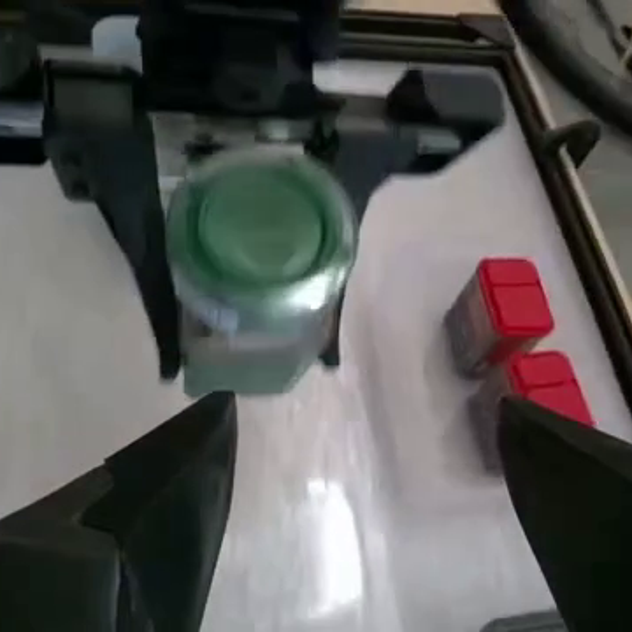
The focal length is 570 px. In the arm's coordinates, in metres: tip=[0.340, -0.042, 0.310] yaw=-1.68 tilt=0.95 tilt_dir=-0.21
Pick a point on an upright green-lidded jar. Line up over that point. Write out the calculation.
Upright green-lidded jar: at (260, 264)
Where the gripper would land: (266, 611)
Error right in the picture ≈ -0.023 m
Error up in the picture ≈ 0.038 m
Picture right, in the arm's axes = (cos(yaw), sin(yaw)) = (cos(-1.68), sin(-1.68)) = (-0.109, -0.994)
Picture up, in the arm's axes = (-sin(yaw), cos(yaw)) = (0.994, -0.109)
Move = error right × picture right + error up × picture up = -0.023 × (-0.109, -0.994) + 0.038 × (0.994, -0.109) = (0.040, 0.019) m
New position = tip + move = (0.340, -0.042) + (0.040, 0.019) = (0.380, -0.023) m
Length of the move = √(0.040² + 0.019²) = 0.044 m
Lined up to begin with (within 0.02 m)? 0.044 ≥ 0.02, so no
